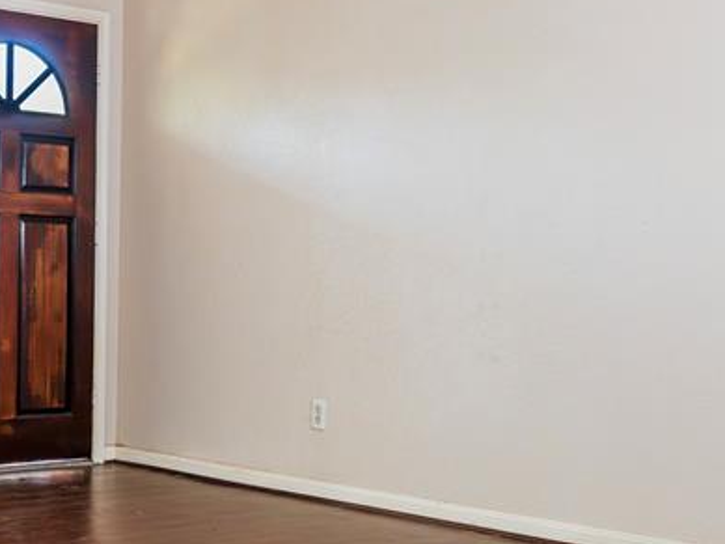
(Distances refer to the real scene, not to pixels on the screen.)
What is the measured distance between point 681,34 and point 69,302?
120 inches

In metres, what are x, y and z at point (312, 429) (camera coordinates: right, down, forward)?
(-0.21, 0.64, 5.11)

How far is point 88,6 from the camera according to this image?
5.90 meters

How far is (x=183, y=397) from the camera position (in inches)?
224

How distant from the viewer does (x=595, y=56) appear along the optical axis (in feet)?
13.9

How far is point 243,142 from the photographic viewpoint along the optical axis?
5.46m

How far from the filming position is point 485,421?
450cm

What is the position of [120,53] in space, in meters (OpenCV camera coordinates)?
(-1.18, -1.08, 6.03)

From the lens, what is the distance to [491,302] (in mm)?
4494

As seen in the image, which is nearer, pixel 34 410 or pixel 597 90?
pixel 597 90

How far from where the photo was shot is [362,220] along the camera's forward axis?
4.94 m

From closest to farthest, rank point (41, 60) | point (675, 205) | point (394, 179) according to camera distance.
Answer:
point (675, 205)
point (394, 179)
point (41, 60)

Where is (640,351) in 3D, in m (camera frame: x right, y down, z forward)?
(0.84, 0.24, 4.10)

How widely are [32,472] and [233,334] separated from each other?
3.68 ft

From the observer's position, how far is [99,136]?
233 inches

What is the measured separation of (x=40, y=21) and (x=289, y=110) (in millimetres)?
1375

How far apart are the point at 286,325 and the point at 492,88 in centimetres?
136

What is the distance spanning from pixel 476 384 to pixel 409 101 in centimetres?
109

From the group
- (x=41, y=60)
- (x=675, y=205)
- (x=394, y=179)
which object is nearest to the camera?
(x=675, y=205)

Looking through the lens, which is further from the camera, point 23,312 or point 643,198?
point 23,312

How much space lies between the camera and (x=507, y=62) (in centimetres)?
449

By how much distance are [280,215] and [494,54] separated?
1216 mm
